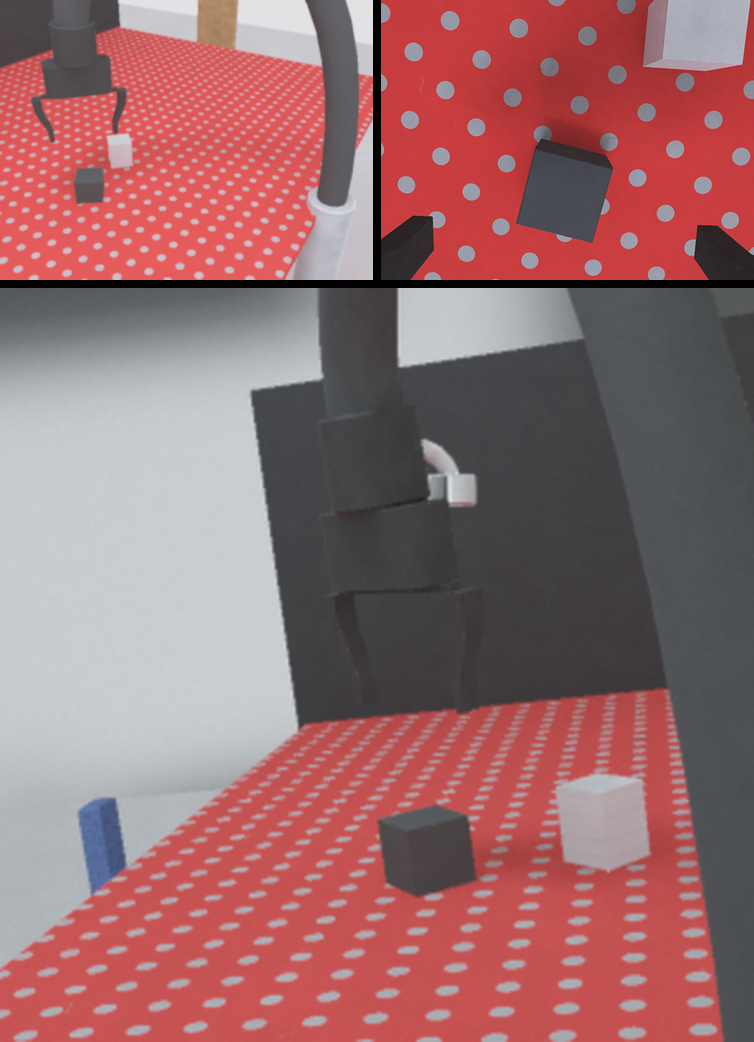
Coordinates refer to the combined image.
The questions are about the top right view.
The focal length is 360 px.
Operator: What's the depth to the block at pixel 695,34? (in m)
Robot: 0.210 m
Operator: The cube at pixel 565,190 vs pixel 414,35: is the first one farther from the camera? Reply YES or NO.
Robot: NO
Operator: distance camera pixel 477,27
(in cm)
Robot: 26.8 cm
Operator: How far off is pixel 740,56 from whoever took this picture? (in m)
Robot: 0.212 m
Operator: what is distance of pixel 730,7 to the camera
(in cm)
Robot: 20.8 cm
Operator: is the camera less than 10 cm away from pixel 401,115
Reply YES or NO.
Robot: NO
